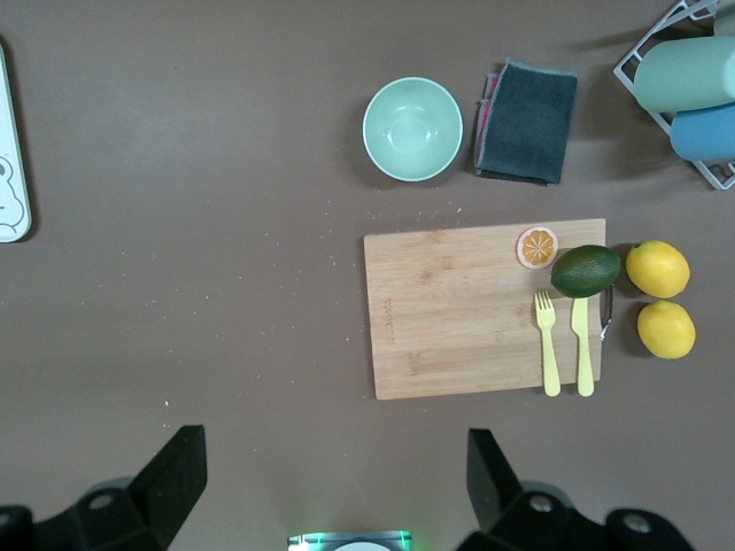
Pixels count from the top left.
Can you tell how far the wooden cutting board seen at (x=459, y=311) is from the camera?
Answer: approx. 0.62 metres
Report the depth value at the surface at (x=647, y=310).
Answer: approx. 0.62 metres
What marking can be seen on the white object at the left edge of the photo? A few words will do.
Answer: A cartoon animal outline
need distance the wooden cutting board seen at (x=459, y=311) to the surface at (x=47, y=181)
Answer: approx. 0.58 metres
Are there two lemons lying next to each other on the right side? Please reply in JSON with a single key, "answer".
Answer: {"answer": "yes"}
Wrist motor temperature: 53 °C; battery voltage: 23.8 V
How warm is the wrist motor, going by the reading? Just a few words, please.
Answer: 53 °C
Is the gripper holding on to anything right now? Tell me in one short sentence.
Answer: No, the gripper isn't holding anything.
